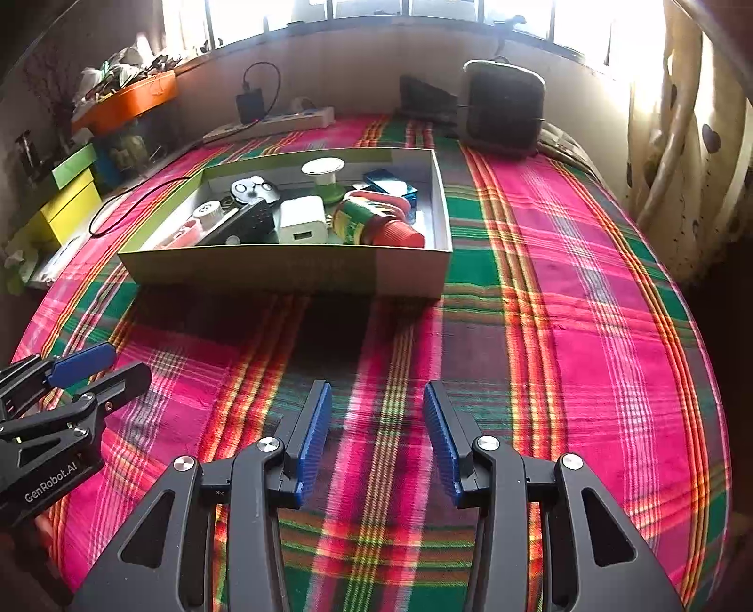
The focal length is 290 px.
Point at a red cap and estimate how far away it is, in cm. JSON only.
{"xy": [396, 232], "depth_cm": 15.5}
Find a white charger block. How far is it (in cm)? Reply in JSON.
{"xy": [301, 215], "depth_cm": 18.3}
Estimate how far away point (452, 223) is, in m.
0.21
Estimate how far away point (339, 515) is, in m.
0.10
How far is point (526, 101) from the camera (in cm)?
25.5
